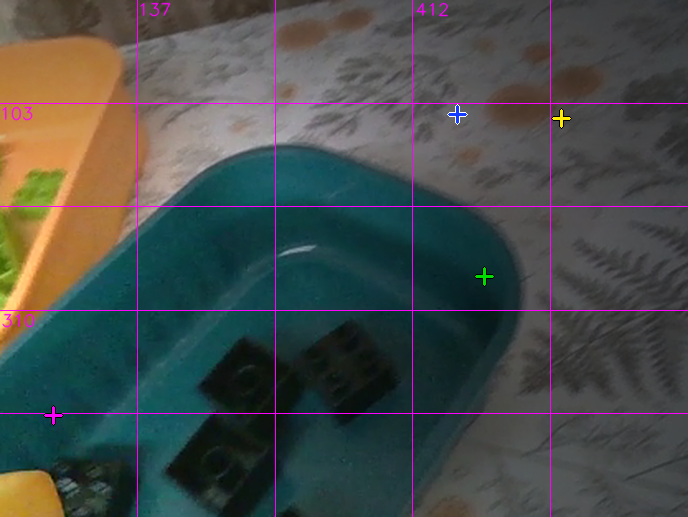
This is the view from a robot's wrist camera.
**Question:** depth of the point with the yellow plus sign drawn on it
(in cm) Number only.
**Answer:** 37.7

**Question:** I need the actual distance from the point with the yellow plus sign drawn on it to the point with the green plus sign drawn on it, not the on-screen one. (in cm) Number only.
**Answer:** 16.1

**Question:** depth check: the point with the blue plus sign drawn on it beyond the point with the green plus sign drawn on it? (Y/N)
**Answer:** Y

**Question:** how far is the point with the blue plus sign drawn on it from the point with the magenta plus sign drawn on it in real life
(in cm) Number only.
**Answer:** 27.4

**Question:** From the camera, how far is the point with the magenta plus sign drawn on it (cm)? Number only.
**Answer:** 27.7

